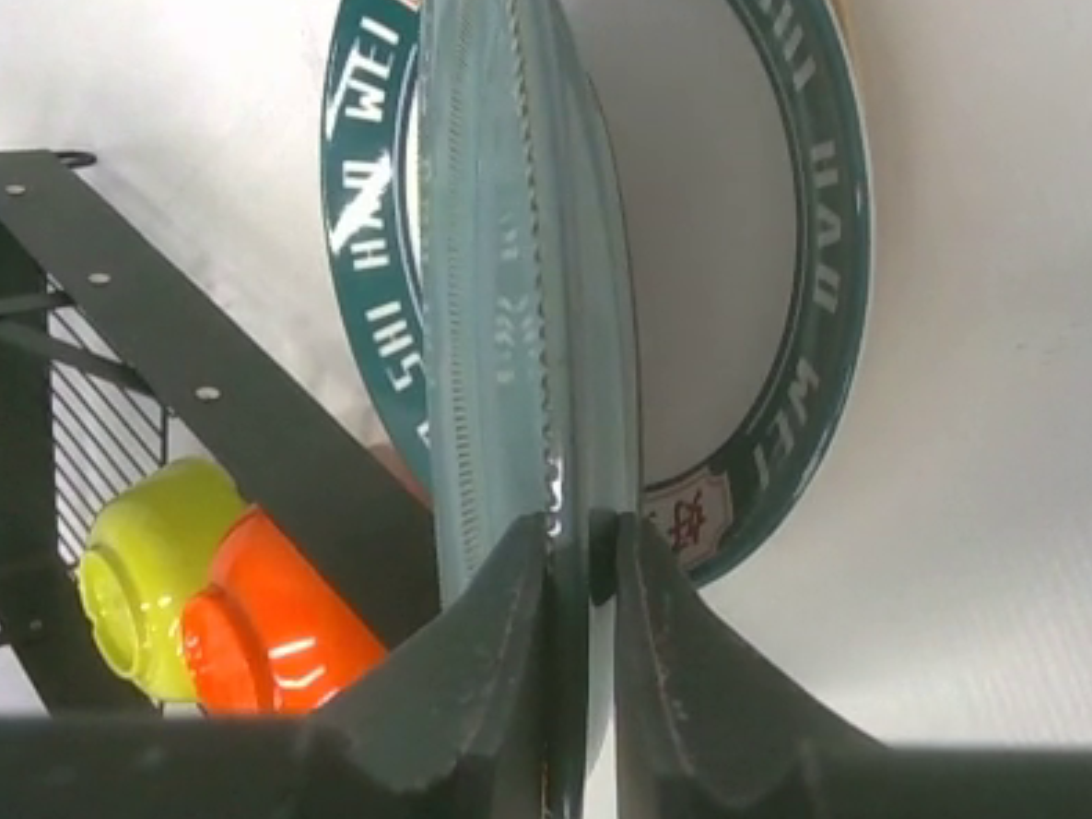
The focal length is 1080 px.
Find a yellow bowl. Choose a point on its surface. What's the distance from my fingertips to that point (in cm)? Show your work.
Where the fingertips would meet: at (576, 545), depth ~ 14.9 cm
Yellow bowl: at (156, 535), depth ~ 44.3 cm
Ahead = object depth - fingertip depth = 44.3 - 14.9 = 29.4 cm
Right of the fingertips ~ -17.6 cm
Down from the fingertips ~ 3.1 cm
Distance = sqrt(ahead**2 + right**2 + down**2) = sqrt(29.4**2 + (-17.6)**2 + 3.1**2) = 34.4 cm
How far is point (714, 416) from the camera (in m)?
0.265
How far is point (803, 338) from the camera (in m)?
0.233
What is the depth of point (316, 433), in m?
0.386
